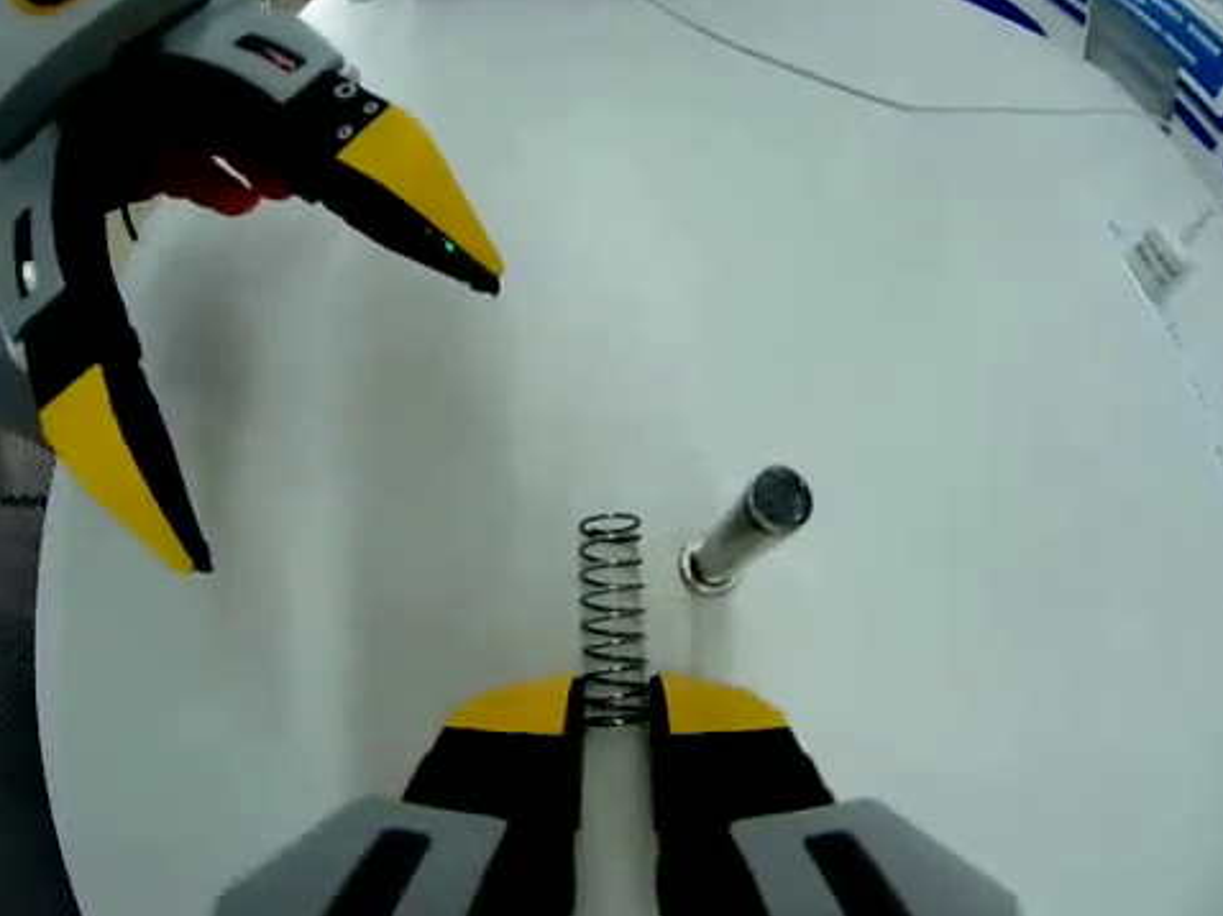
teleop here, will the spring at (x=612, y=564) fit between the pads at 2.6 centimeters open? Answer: yes
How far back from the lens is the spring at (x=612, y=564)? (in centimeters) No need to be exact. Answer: about 13 centimeters
